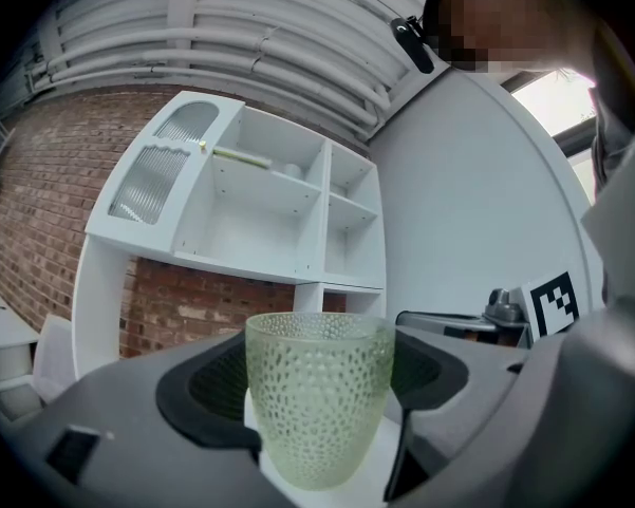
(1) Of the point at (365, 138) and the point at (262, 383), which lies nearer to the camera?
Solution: The point at (262, 383)
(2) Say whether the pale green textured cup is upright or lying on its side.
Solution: Upright
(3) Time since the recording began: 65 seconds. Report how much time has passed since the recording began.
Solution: 65 seconds have passed since the recording began.
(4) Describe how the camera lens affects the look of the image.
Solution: The wide-angle lens bends straight lines into curves and leaves the corners dark.
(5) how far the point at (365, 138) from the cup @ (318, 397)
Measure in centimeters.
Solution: 172 cm
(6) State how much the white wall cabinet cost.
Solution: The photo can't show what the cabinet cost, so I can't tell.
